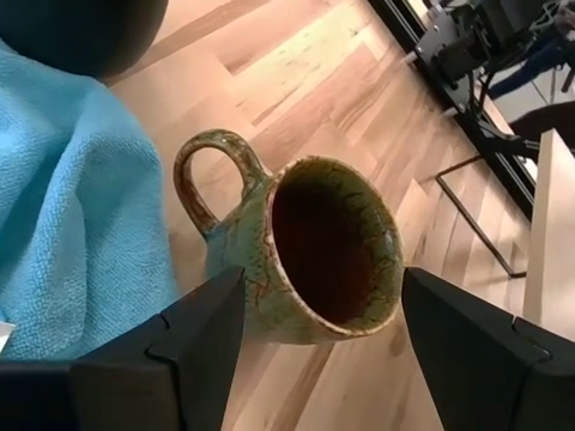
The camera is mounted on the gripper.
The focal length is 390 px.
Tell me which way the cloth near 38,246 should move sideways to be centred in the frame.
right
In comparison to the brown-lined mug near 308,232, how is the cloth near 38,246 placed relative to the camera: closer or farther?
closer
What horizontal direction, left or right, takes the brown-lined mug near 308,232 to the cloth near 38,246 in this picture?
left
